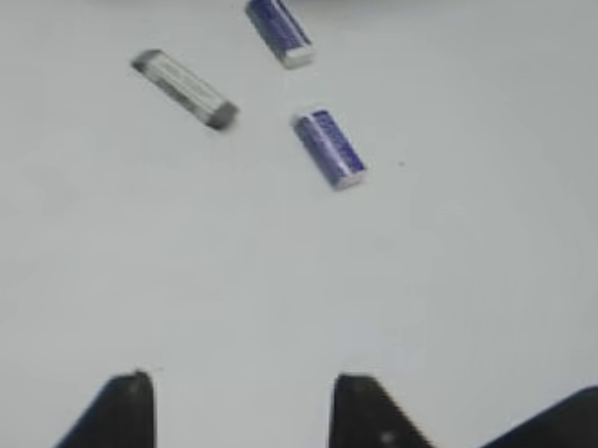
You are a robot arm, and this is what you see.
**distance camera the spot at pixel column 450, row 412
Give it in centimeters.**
Roughly 43.6 centimeters from the viewpoint.

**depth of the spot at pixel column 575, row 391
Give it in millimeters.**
Approximately 471 millimeters.

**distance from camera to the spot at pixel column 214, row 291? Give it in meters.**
Roughly 0.417 meters.

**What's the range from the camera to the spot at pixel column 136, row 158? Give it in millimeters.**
Its depth is about 437 millimeters.

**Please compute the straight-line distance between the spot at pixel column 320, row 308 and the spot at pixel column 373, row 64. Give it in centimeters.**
The distance is about 17.2 centimeters.

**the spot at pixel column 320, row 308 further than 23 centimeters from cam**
Yep.

